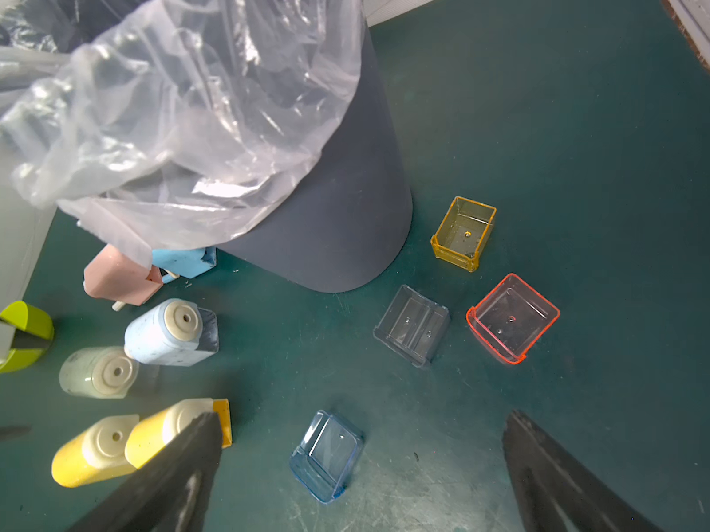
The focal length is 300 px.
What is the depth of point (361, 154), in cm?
20.5
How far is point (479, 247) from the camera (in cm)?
29.6
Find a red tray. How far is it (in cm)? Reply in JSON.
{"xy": [512, 318], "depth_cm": 28.4}
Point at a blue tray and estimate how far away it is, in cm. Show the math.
Position in the image: (326, 453)
Opposite edges: (300, 442), (352, 472)
Apparent span = sqrt((352 - 300)^2 + (472 - 442)^2) = 60 px
Actual span: about 6.1 cm
Depth = focal length * actual span / apparent span = 300 * 6.1 / 60 = 30.5 cm
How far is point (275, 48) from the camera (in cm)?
11.0
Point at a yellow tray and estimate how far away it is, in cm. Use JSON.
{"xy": [464, 232], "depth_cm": 32.0}
